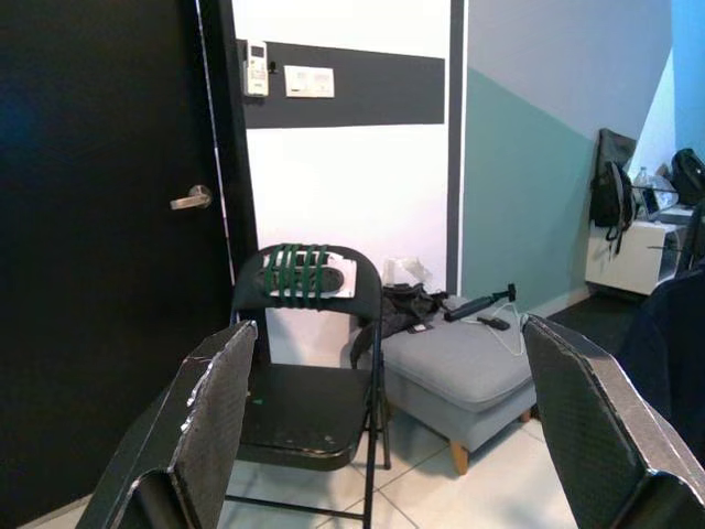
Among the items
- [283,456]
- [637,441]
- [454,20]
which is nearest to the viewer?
[637,441]

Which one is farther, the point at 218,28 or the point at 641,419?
the point at 218,28

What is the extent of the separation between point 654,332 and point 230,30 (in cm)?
112.1

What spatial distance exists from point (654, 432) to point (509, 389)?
119.6cm

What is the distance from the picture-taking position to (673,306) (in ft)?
2.42

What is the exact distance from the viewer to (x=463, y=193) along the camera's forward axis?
5.559ft

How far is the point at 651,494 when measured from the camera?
0.07 meters

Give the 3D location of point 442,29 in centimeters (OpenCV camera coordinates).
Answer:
(29.5, -77.0, 148.9)

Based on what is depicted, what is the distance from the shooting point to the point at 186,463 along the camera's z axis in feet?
0.24

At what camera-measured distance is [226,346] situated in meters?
0.10

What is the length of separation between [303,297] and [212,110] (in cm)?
58.2

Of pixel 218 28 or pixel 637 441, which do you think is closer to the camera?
pixel 637 441

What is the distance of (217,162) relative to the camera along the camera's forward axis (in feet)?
4.19

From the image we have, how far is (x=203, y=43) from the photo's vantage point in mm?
1183

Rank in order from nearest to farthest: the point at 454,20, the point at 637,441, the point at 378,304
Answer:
1. the point at 637,441
2. the point at 378,304
3. the point at 454,20

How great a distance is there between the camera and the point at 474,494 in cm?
120.8

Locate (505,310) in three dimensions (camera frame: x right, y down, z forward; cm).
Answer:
(52.2, 17.5, 153.9)

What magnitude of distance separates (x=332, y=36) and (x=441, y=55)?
43.8cm

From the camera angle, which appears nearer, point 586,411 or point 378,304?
point 586,411

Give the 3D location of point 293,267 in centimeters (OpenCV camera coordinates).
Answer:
(-15.1, 1.9, 111.4)

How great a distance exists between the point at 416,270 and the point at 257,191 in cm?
58.6

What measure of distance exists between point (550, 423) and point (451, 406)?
1.15 m

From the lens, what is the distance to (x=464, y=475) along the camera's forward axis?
50.03 inches
